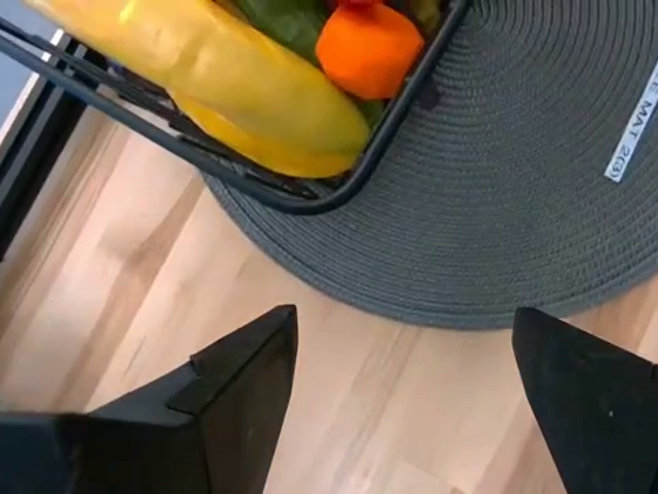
More than 0.09 meters between the camera and the smooth yellow banana at [229, 76]?
A: No B: Yes
B
Find the depth of point [65, 227].
A: 0.291 meters B: 0.072 meters C: 0.115 meters D: 0.183 meters
A
Can you tell how far point [469, 148] is from the camera?
A: 0.139 meters B: 0.252 meters
B
Estimate the camera's range to point [505, 286].
A: 0.393 meters B: 0.242 meters C: 0.640 meters
B
Give the depth of point [573, 389] relative to the camera.
A: 0.044 meters B: 0.077 meters
B
